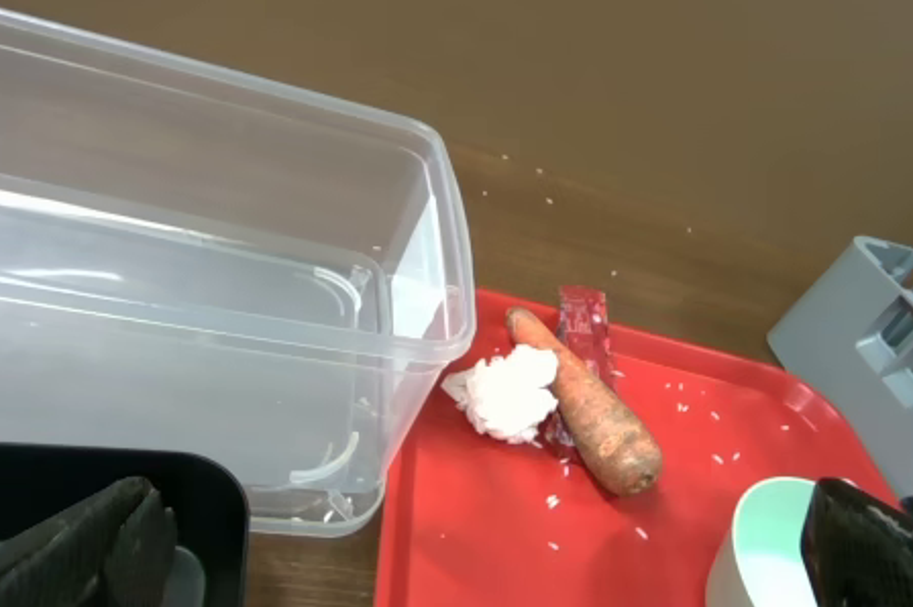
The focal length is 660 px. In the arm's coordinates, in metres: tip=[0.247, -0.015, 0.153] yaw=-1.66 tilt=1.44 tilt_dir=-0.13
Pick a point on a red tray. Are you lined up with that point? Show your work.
Red tray: at (653, 563)
Spot straight below the gripper: below the image
Gap right in the image ≈ 0.138 m
Gap up in the image ≈ 0.120 m
Image right, in the arm's axes = (cos(yaw), sin(yaw)) = (cos(-1.66), sin(-1.66)) = (-0.089, -0.996)
Image up, in the arm's axes = (-sin(yaw), cos(yaw)) = (0.996, -0.089)
Move = gap right * image right + gap up * image up = 0.138 * (-0.089, -0.996) + 0.120 * (0.996, -0.089) = (0.107, -0.148) m
Goal = tip + move = (0.247, -0.015) + (0.107, -0.148) = (0.354, -0.163) m
Length of the move = sqrt(0.107^2 + (-0.148)^2) = 0.183 m
Lined up (within 0.02 m)? 0.183 >= 0.02, so no
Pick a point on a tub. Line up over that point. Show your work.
Tub: at (141, 278)
Spot straight below the gripper: below the image
Gap right in the image ≈ -0.133 m
Gap up in the image ≈ 0.222 m
Image right, in the arm's axes = (cos(yaw), sin(yaw)) = (cos(-1.66), sin(-1.66)) = (-0.089, -0.996)
Image up, in the arm's axes = (-sin(yaw), cos(yaw)) = (0.996, -0.089)
Move = gap right * image right + gap up * image up = -0.133 * (-0.089, -0.996) + 0.222 * (0.996, -0.089) = (0.233, 0.113) m
Goal = tip + move = (0.247, -0.015) + (0.233, 0.113) = (0.480, 0.098) m
Length of the move = sqrt(0.233^2 + 0.113^2) = 0.259 m
Already lined up (within 0.02 m)? 0.259 >= 0.02, so no
